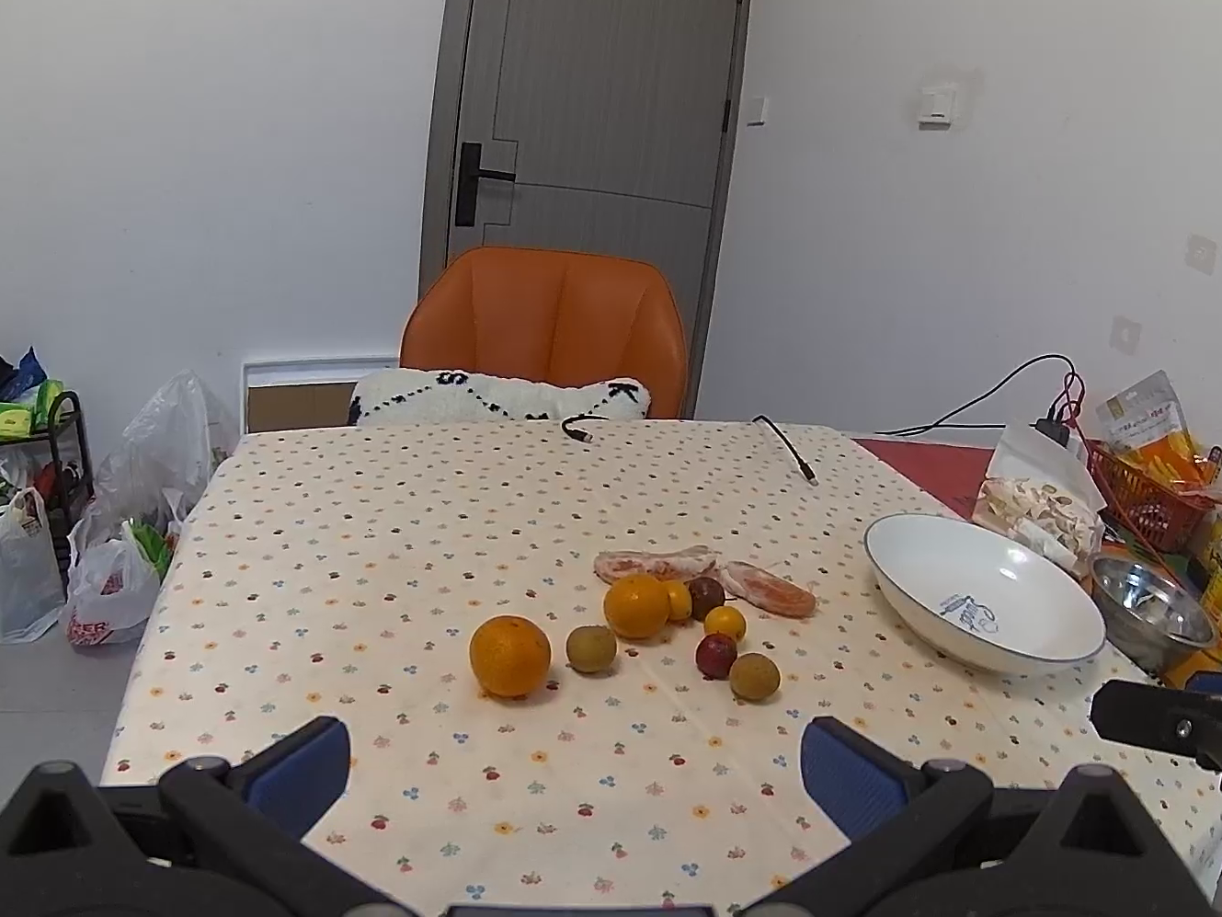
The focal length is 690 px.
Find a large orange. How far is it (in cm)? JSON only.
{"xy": [507, 649], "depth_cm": 33.4}
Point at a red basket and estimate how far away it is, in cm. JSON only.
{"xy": [1166, 521], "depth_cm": 65.8}
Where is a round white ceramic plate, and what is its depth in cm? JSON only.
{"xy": [972, 590], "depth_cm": 49.0}
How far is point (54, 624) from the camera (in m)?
1.403
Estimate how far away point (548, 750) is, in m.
0.316
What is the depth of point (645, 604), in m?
0.390
